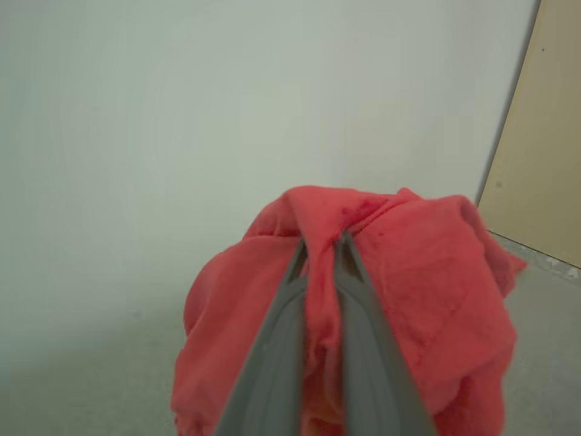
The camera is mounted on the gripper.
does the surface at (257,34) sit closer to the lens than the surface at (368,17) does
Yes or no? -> yes
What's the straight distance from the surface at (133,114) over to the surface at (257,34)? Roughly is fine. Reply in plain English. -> approx 21 centimetres
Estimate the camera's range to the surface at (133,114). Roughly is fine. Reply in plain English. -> The depth is 39 centimetres.
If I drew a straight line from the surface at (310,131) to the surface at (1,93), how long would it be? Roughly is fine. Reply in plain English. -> roughly 42 centimetres
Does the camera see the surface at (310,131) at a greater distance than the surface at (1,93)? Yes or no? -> yes
